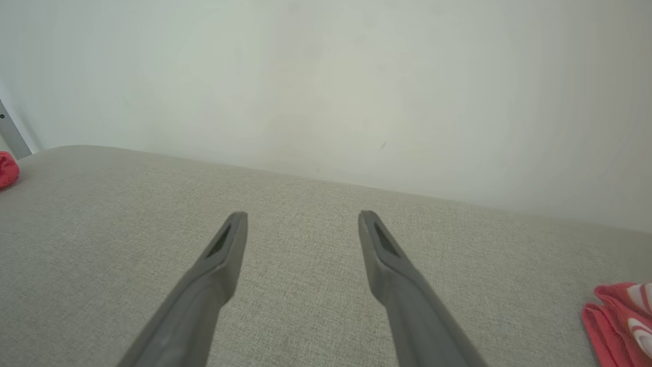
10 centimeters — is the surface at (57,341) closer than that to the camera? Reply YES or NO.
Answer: NO
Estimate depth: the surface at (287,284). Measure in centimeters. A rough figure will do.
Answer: 21 centimeters
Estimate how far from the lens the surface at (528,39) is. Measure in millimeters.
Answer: 337 millimeters
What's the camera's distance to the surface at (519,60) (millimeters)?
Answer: 351 millimeters
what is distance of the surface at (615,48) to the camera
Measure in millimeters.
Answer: 317 millimeters
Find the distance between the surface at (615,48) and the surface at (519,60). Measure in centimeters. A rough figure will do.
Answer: 10 centimeters
